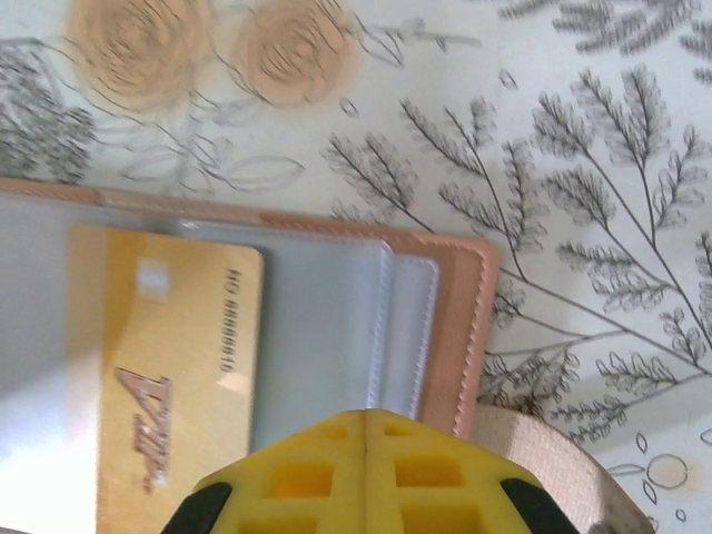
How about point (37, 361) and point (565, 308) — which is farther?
point (37, 361)

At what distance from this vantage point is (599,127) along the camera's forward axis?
9.8 centimetres

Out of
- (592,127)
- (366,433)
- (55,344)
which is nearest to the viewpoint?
(366,433)

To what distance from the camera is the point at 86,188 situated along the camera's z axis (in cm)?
11.8

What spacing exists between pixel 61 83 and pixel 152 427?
97mm

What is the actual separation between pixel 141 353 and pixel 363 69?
0.094m

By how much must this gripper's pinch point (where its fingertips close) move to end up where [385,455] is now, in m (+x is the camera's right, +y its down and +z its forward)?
(0.003, -0.005, -0.023)

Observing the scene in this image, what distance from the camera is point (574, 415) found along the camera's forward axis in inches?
4.21

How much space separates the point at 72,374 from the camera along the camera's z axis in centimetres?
12.4

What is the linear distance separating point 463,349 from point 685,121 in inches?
2.81

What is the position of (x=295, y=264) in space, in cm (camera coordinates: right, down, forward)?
(-1.6, -0.1, 11.1)

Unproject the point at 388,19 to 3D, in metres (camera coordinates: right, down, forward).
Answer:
(0.007, -0.059, 0.102)

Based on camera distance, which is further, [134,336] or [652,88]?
[134,336]

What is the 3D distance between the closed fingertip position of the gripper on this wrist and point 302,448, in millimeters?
23

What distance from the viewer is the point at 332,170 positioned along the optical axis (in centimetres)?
10.8

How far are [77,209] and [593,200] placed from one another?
0.133 metres

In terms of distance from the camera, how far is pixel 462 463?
0.068 meters

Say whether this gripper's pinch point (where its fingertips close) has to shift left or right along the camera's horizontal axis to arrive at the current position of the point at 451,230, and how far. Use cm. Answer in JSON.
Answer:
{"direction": "right", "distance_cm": 2.1}

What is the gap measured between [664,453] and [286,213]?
0.111m

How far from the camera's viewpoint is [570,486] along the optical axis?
0.108m

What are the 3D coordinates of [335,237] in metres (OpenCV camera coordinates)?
(-0.006, -0.007, 0.109)

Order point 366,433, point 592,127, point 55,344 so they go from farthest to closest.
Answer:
point 55,344
point 592,127
point 366,433

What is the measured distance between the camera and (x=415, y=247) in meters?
0.106

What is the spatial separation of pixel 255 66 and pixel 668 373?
0.411ft

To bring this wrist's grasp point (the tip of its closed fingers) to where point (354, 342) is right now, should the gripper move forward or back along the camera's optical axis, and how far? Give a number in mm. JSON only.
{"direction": "forward", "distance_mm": 18}

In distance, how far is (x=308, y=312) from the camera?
0.112 meters

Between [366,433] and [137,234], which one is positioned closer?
[366,433]
